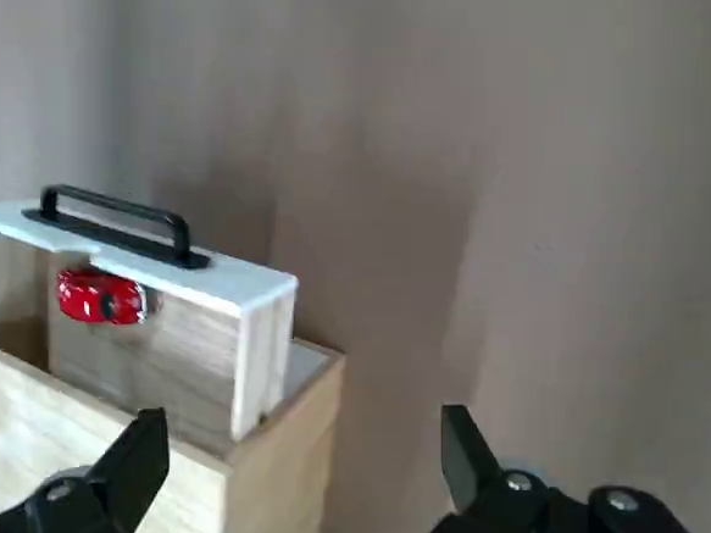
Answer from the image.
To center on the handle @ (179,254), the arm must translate left.
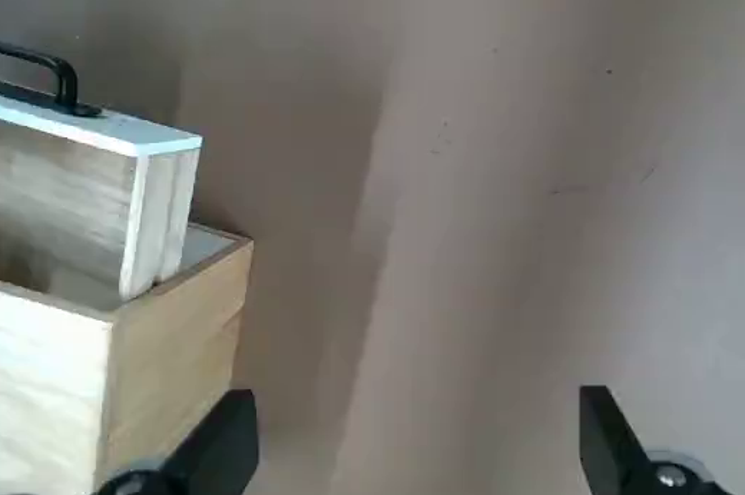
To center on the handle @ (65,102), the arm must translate left.
